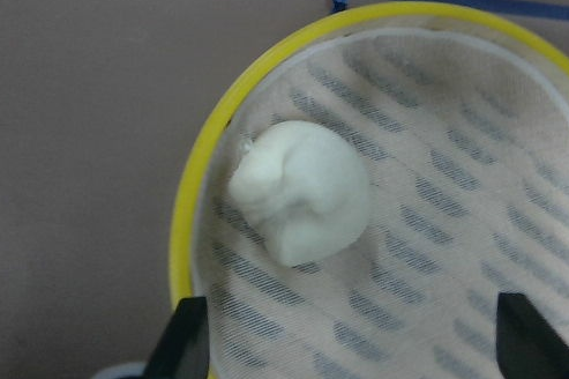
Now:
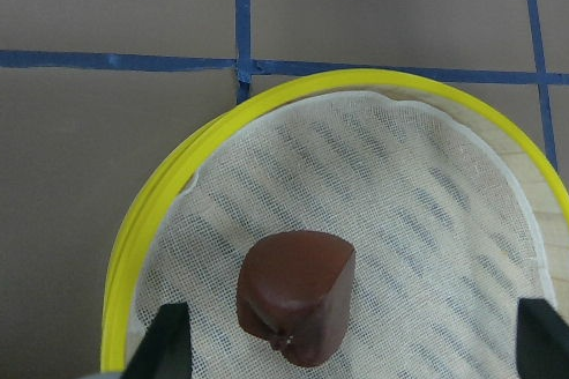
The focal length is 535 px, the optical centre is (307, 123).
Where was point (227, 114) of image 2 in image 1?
moved
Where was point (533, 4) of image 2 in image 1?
out of view
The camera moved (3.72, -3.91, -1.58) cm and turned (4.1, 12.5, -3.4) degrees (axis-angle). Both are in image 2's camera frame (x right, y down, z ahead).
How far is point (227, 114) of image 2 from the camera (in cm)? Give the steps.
Same point in image 1: it moved, so can't triangulate
Depth ~ 21.2 cm
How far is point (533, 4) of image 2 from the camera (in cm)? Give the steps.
Same point in image 1: out of view, so can't triangulate
Depth ~ 43.6 cm
